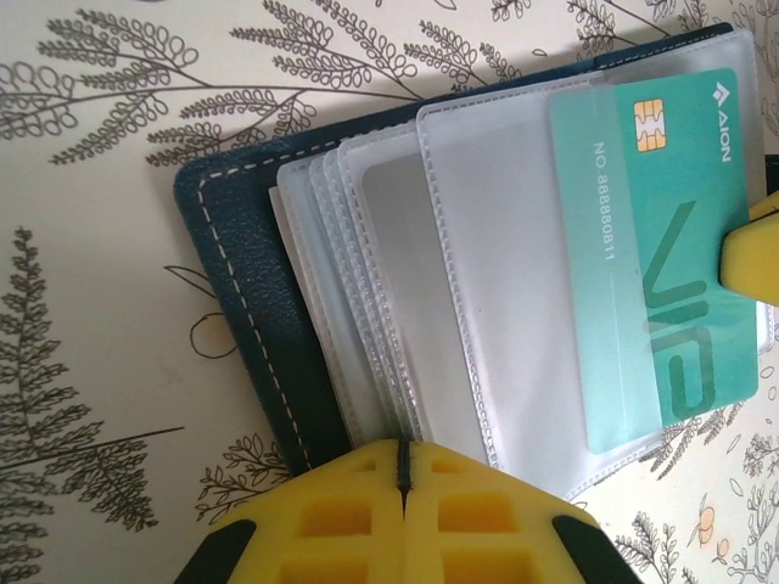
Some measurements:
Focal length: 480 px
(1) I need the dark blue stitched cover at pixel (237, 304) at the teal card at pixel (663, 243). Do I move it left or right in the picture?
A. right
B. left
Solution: A. right
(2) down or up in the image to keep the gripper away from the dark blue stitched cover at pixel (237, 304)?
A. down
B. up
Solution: A. down
